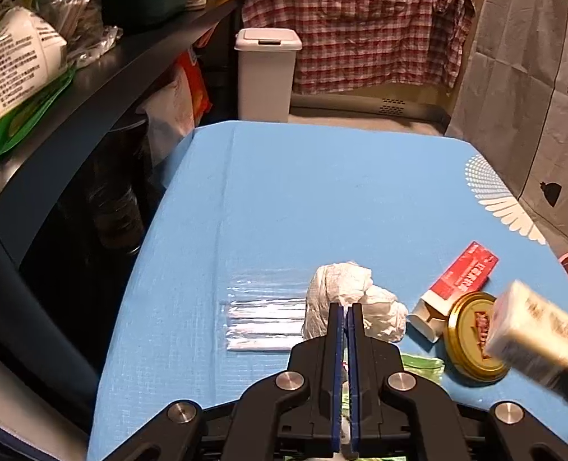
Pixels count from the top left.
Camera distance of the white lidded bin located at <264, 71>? 37.0 inches
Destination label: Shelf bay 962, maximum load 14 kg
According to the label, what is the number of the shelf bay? Shelf bay 962
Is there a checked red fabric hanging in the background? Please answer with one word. Yes
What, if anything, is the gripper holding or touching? A crumpled white tissue-like item
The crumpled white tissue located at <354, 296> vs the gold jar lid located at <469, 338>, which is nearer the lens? The crumpled white tissue
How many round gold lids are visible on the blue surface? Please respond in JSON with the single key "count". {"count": 1}
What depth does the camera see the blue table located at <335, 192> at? 15.8 inches
